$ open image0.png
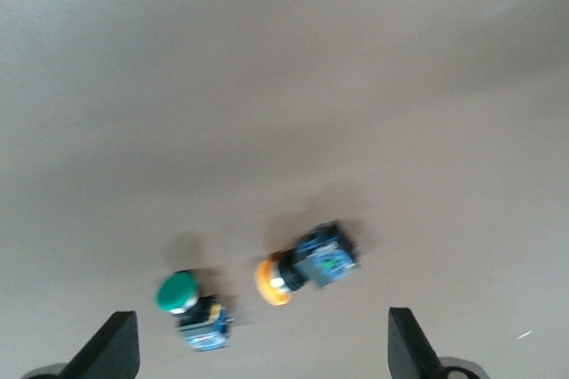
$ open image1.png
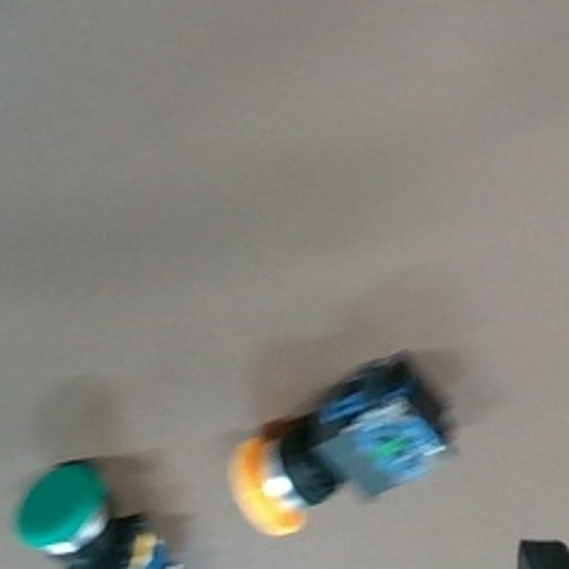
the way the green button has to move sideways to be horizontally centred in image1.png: right.
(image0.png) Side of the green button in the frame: left.
